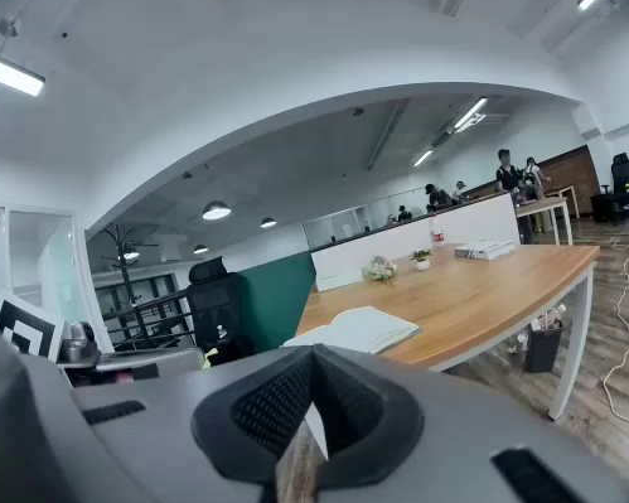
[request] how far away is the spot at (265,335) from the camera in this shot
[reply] Estimated at 4.5 ft.
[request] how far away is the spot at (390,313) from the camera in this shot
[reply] Estimated at 1.6 ft.
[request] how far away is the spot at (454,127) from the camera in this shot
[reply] Estimated at 11.8 ft.
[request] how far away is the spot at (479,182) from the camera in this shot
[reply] Estimated at 13.3 ft.
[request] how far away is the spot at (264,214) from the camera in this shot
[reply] Estimated at 18.3 ft.
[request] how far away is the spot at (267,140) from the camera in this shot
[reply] Estimated at 10.8 ft.
